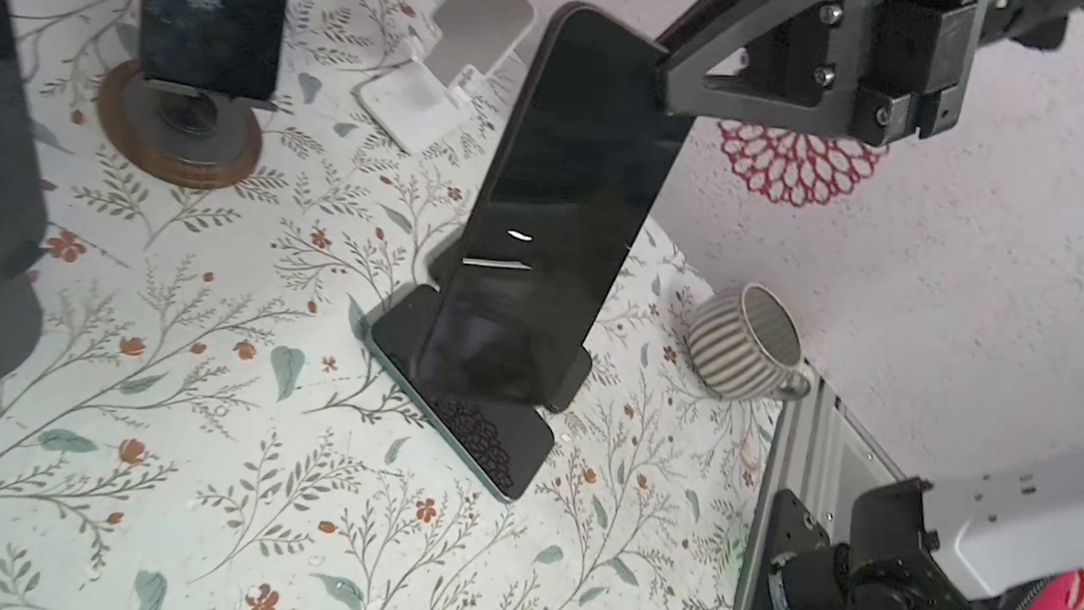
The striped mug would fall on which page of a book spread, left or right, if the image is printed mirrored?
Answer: left
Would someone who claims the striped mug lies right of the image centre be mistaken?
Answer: no
